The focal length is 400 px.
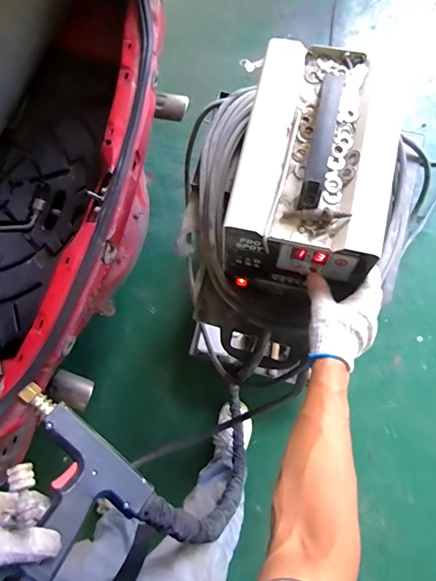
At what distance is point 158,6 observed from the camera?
0.873m

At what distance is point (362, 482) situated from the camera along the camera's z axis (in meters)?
1.189

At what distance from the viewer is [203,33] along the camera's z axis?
5.613ft

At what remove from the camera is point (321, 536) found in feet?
1.217

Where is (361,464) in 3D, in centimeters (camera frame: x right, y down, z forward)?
(43.8, 53.3, 121.5)

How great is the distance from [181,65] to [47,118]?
0.931 m

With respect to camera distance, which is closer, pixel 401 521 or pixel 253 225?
pixel 253 225

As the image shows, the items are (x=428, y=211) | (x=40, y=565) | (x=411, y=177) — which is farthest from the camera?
(x=428, y=211)

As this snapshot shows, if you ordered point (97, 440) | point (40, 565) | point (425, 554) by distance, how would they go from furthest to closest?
point (425, 554), point (97, 440), point (40, 565)

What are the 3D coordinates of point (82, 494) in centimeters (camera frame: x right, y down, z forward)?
(-16.0, 24.1, 46.8)

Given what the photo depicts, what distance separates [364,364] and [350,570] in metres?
0.990

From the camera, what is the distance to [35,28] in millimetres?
889

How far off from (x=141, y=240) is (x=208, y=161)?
0.437 m

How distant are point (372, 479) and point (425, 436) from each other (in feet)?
0.725

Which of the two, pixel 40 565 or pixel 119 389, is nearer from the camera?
pixel 40 565

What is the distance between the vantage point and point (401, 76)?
152.8 cm

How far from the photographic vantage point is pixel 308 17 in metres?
1.586

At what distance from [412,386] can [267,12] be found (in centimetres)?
155.6

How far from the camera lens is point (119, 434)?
1345 mm

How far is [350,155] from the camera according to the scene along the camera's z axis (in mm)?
552

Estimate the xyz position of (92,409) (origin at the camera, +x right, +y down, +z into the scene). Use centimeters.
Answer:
(-42.6, 40.3, 134.9)

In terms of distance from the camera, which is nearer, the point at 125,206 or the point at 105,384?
the point at 125,206

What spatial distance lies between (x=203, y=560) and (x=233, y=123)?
756 millimetres
